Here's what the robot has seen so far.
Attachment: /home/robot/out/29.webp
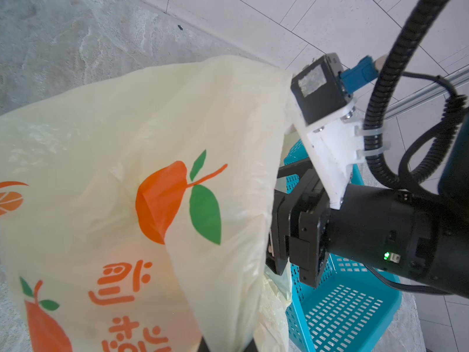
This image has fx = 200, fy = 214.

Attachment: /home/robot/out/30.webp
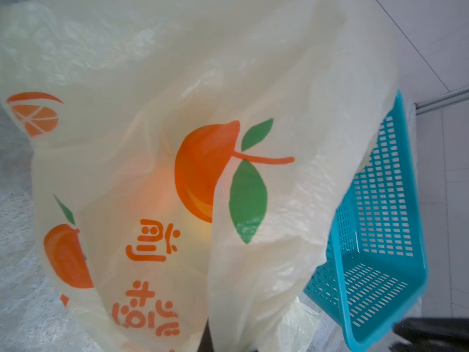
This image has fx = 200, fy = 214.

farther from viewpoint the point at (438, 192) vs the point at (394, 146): the point at (438, 192)
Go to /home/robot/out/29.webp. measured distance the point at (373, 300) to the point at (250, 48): 57.8 cm
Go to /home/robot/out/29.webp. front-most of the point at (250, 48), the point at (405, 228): the point at (405, 228)
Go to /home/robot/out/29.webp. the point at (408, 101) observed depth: 71.5 cm
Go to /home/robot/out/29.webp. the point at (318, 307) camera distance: 38.0 cm
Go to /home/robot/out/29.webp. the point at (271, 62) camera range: 55.0 cm
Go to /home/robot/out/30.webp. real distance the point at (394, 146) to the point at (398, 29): 32.3 cm
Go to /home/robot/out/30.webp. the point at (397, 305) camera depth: 31.1 cm
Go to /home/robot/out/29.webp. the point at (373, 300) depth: 37.3 cm
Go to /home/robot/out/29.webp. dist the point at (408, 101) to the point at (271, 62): 52.7 cm
